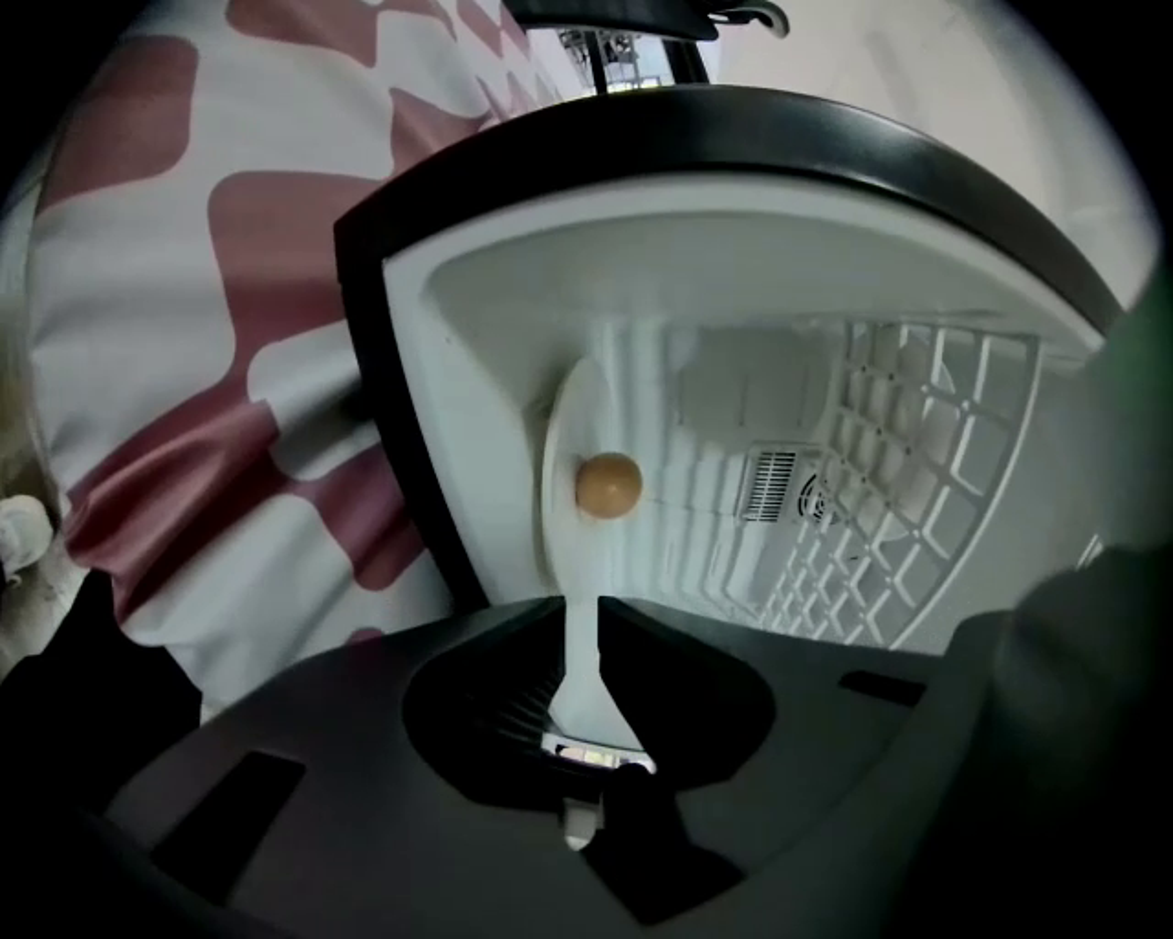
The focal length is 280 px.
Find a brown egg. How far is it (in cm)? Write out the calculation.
Position in the image: (609, 483)
Edge pixels: (608, 453), (608, 519)
Apparent size = 519 - 453 = 66 px
Physical size: about 3.7 cm
Distance = focal length * physical size / apparent size = 280 * 3.7 / 66 = 15.7 cm
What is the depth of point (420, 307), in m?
0.059
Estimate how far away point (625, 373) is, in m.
0.245
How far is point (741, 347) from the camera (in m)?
0.209
